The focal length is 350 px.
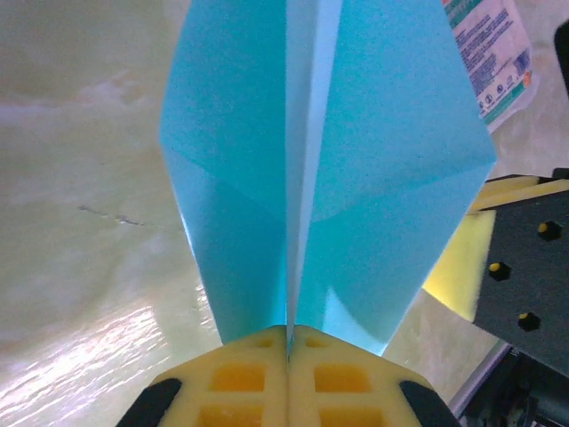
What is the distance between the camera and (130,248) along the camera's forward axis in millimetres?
114

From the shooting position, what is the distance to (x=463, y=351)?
0.27 metres

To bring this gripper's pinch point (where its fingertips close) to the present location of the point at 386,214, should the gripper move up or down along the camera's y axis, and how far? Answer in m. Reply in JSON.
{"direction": "up", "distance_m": 0.029}

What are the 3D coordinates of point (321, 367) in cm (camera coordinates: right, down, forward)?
(0.7, 3.1, 7.0)

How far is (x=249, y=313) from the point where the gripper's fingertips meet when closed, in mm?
12

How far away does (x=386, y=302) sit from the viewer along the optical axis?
0.09 metres

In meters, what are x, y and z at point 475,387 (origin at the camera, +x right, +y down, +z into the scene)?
(0.161, 0.147, 0.292)

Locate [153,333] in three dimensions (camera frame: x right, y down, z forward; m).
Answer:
(-0.046, 0.042, 0.122)

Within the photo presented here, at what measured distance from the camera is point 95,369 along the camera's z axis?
112 mm

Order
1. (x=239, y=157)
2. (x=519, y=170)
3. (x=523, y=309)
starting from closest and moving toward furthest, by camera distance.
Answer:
(x=239, y=157) → (x=523, y=309) → (x=519, y=170)

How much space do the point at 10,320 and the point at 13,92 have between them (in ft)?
0.20

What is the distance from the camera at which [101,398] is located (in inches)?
4.49

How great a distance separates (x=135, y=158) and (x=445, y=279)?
0.11m

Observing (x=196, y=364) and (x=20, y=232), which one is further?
(x=20, y=232)

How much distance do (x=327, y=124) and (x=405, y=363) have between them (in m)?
0.20

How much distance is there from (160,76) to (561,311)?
14.4 cm

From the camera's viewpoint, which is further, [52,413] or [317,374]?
[52,413]

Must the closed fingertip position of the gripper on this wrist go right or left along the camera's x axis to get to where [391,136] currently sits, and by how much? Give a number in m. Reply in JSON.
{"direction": "right", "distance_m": 0.021}

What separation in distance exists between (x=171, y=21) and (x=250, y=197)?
0.07 metres

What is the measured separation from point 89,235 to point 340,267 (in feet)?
0.25

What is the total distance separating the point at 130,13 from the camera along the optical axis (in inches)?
4.18

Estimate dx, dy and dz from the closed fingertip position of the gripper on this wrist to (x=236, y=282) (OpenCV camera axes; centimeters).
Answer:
(-1.4, -1.1, 0.1)

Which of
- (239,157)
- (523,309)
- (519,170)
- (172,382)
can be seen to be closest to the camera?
(172,382)

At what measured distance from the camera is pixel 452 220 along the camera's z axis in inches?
3.06

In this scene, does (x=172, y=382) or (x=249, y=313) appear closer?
(x=172, y=382)

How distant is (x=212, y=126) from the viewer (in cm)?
8.7

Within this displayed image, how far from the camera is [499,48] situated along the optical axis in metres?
0.23
